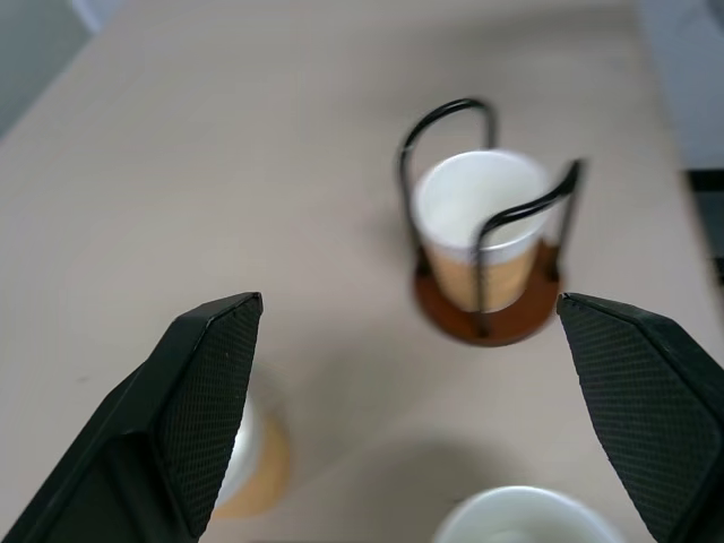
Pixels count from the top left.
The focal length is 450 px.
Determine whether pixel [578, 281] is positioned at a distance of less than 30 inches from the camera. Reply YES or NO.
YES.
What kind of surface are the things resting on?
They are on a plain, pale beige tabletop.
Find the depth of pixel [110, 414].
Approx. 2.3 inches.
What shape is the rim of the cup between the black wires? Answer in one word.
Round
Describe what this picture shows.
Two black gripper fingers reach over a pale surface with a white and tan paper cup in a holder with black wire sides and a brown base, and two more white-rimmed objects partly in view nearer the camera.
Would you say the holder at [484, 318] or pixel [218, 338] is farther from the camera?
The holder at [484, 318].
